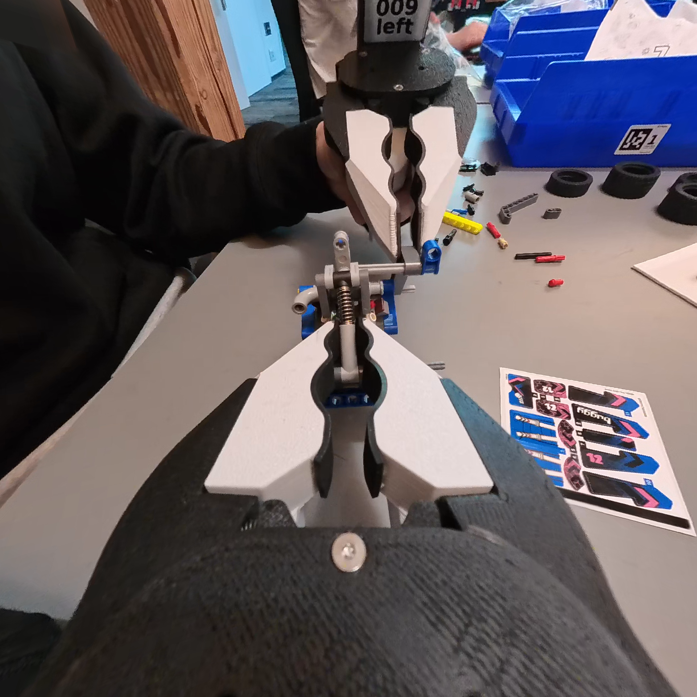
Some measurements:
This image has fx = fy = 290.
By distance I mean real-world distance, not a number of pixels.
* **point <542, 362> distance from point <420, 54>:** 21.7 cm
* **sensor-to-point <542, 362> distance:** 20.3 cm
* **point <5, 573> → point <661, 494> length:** 33.5 cm
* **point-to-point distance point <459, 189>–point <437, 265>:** 29.1 cm
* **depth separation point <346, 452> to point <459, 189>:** 18.9 cm
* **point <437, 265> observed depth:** 13.8 cm
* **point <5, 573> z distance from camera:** 14.7 cm
